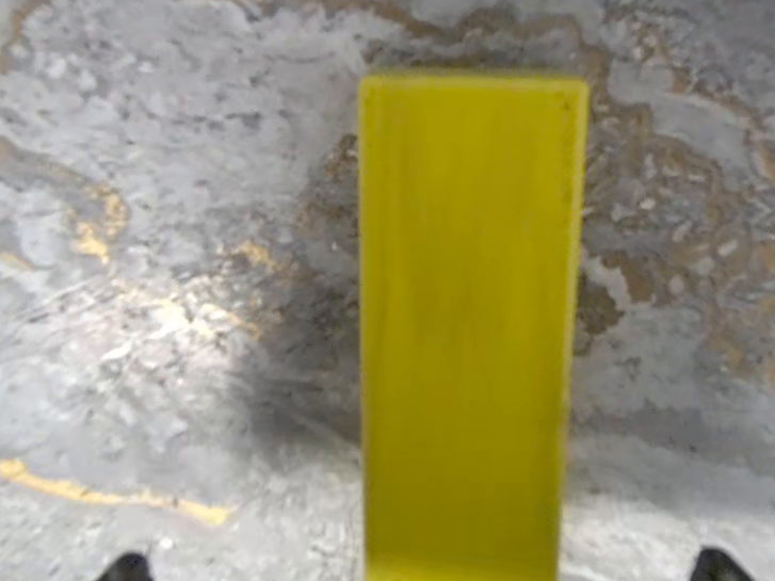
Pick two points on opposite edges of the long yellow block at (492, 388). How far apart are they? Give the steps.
True span ≈ 2.7 cm
Edges: (361, 385), (569, 390)
Apparent span = √((569 − 361)² + (390 − 385)²) = 208 px
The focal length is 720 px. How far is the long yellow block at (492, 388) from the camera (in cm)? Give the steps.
Depth = focal length × true span / apparent span = 720 × 2.7 / 208 = 9.3 cm
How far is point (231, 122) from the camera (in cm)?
10.7
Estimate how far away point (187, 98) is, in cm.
10.6
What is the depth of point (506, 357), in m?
0.09
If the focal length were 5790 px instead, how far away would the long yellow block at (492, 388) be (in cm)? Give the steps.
Depth = focal length × true span / apparent span = 5790 × 2.7 / 208 = 75.2 cm
